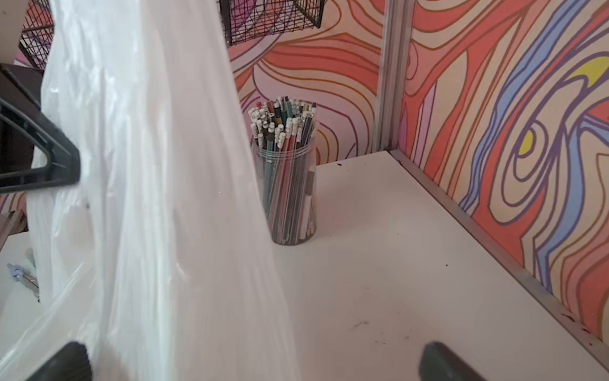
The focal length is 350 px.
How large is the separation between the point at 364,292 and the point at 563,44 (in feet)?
1.112

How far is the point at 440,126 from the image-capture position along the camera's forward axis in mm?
622

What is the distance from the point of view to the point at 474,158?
1.864ft

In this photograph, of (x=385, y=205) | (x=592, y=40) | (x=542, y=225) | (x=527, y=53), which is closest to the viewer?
(x=592, y=40)

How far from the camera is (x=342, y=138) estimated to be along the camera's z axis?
0.734 m

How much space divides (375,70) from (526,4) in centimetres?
26.8

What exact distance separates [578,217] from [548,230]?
4.2cm

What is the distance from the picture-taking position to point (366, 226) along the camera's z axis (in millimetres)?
561

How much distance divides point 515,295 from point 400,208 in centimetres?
17.8

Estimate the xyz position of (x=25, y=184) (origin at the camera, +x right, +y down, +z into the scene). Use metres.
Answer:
(-0.139, -0.002, 0.157)

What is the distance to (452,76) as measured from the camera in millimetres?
572

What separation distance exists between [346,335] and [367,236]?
155mm

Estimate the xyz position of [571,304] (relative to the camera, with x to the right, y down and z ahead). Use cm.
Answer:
(30.6, 12.1, 47.9)

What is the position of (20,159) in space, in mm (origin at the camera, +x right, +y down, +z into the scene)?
(-156, -16, 173)

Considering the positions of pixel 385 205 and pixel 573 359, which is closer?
pixel 573 359

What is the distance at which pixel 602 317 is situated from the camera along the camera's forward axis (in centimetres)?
44.9

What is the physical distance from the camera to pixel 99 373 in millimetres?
108

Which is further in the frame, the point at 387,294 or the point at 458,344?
the point at 387,294

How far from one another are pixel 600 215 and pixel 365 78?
388mm

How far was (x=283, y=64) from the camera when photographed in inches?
24.19

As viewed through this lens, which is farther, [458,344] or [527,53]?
[527,53]

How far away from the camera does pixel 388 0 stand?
0.613 m

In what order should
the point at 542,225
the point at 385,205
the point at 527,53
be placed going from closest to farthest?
the point at 527,53
the point at 542,225
the point at 385,205
